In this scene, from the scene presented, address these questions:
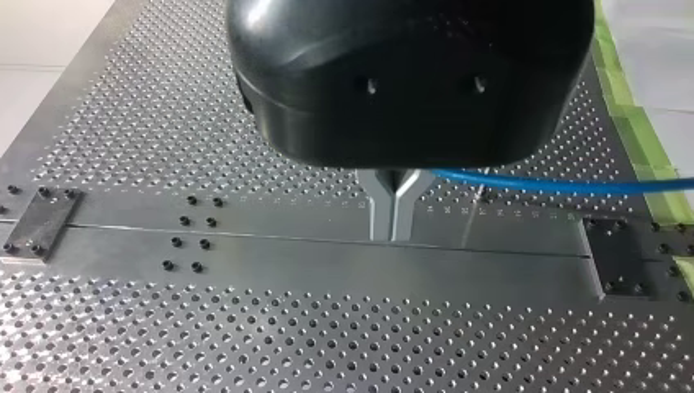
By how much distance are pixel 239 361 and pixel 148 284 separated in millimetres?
131

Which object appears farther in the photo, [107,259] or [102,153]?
[102,153]

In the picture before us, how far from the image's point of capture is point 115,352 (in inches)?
18.23

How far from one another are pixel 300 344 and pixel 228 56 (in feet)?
1.61

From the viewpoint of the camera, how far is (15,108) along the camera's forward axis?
73.1cm

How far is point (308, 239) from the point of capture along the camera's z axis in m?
0.55

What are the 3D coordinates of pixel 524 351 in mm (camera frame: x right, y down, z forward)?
(161, 130, 468)

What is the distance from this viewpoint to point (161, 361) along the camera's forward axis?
45.5 centimetres

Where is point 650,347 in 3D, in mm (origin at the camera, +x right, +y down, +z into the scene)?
(281, 128, 470)

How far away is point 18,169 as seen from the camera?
0.60 m

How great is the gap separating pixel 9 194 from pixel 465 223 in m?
0.53

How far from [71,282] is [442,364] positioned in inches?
14.92

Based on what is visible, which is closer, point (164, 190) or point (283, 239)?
point (283, 239)

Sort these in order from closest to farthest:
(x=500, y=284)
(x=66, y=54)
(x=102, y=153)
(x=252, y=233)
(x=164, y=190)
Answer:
1. (x=500, y=284)
2. (x=252, y=233)
3. (x=164, y=190)
4. (x=102, y=153)
5. (x=66, y=54)

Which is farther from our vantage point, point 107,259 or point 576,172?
point 576,172

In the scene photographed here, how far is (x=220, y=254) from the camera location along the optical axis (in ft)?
1.74

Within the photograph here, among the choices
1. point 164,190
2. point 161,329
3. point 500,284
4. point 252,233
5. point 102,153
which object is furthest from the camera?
point 102,153

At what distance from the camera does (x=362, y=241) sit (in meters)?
0.55

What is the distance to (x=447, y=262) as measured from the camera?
52.9 centimetres

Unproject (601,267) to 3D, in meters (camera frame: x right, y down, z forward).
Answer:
(0.260, 0.058, 0.523)

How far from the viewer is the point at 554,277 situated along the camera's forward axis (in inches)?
20.43

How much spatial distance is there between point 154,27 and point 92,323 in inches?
20.93

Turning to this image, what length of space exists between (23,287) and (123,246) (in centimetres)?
10.0
